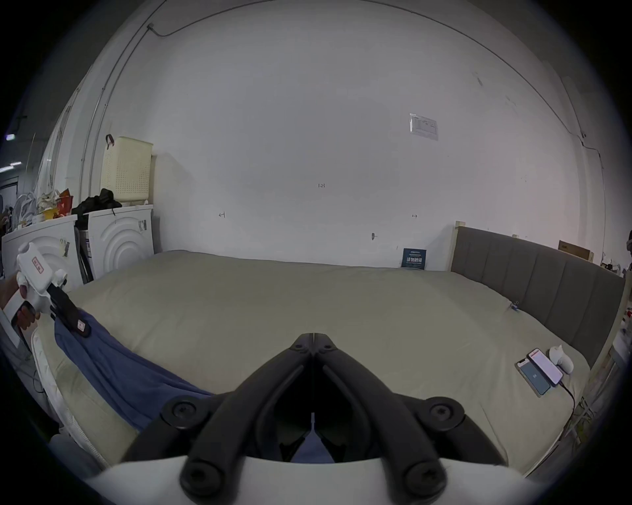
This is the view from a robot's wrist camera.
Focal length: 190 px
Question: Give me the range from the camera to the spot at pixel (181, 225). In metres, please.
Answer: 1.132 metres

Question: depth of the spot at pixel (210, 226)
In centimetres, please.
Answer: 113.0 centimetres

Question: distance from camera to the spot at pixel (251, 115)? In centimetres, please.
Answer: 95.3 centimetres

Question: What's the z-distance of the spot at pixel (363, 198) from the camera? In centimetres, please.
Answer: 107.0 centimetres

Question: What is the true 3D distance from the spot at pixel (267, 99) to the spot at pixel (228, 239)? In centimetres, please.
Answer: 97.1 centimetres

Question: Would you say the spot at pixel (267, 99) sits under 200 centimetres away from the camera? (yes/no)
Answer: Yes

